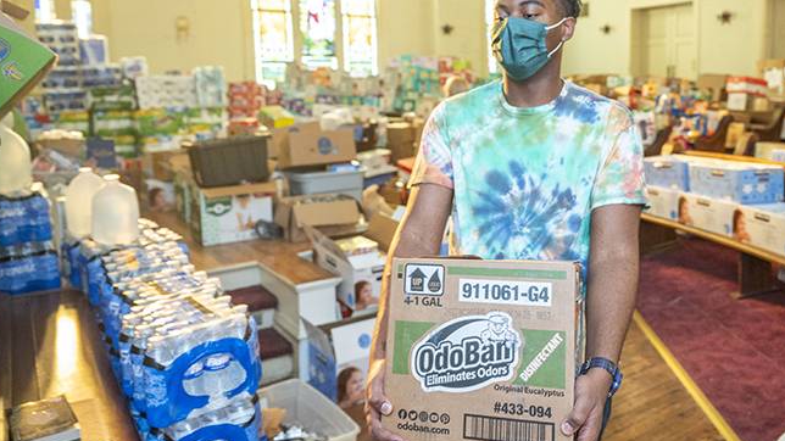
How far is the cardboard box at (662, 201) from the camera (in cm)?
461.7
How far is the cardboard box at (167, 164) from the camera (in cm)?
435.5
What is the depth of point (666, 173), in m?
4.65
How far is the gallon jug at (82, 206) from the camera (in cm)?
250.0
